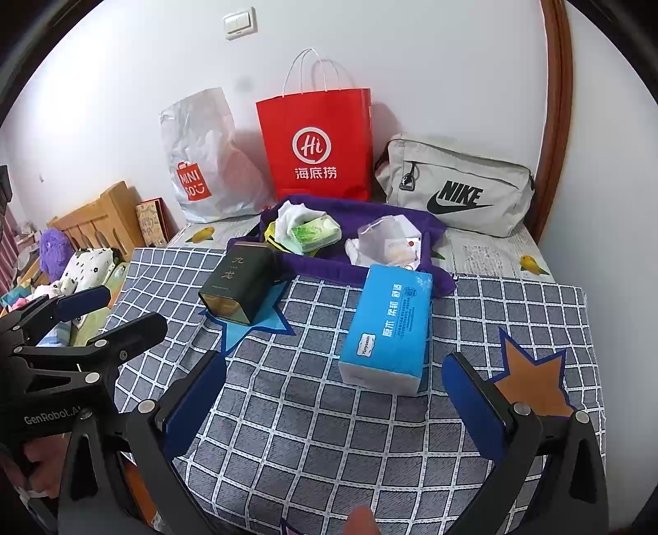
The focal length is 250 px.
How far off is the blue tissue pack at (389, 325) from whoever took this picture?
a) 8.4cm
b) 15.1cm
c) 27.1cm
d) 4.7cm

c) 27.1cm

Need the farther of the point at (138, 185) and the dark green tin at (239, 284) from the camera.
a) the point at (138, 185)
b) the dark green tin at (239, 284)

a) the point at (138, 185)

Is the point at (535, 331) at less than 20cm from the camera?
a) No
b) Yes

a) No

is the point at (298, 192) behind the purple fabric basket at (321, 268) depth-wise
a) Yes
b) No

a) Yes

